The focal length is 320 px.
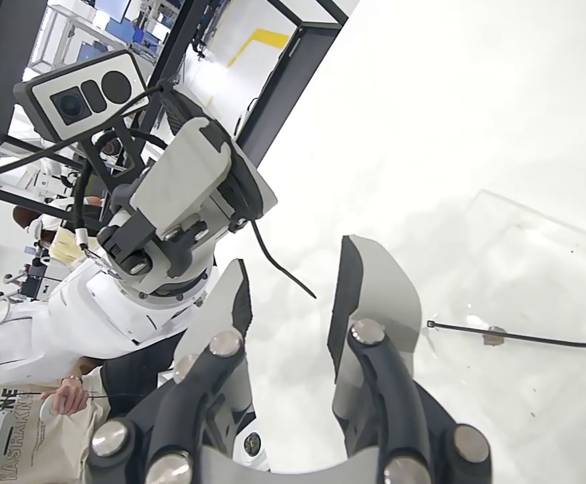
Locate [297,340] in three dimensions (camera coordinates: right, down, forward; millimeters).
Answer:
(3, 102, 328)

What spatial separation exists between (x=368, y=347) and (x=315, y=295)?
25.0cm

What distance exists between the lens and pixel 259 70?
2475 mm

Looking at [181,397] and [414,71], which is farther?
[414,71]

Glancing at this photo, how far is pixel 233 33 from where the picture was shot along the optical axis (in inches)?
132.14

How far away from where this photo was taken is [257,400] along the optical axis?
34.7cm

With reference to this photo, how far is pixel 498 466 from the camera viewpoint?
16.8 centimetres

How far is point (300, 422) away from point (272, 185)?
0.302 meters

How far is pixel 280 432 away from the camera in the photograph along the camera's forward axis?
1.003 feet

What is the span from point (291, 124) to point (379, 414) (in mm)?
456

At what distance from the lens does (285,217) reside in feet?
1.355

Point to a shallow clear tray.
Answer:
[556, 253]

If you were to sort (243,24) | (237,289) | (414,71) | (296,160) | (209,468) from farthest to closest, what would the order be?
1. (243,24)
2. (296,160)
3. (414,71)
4. (237,289)
5. (209,468)

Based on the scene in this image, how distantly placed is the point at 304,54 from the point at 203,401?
1.070 m

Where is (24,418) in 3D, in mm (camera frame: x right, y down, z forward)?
(-753, 494, 869)

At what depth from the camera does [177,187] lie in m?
0.125

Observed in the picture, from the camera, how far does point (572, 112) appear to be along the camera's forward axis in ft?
0.619

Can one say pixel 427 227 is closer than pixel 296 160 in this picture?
Yes
